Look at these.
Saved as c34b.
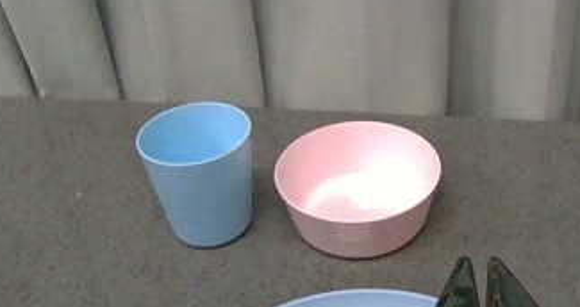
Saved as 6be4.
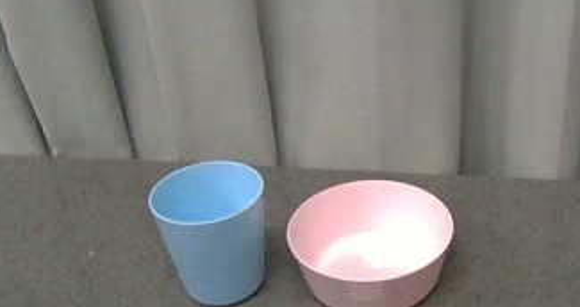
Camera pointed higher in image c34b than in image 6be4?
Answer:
no
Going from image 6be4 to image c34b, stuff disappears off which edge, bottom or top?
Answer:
top
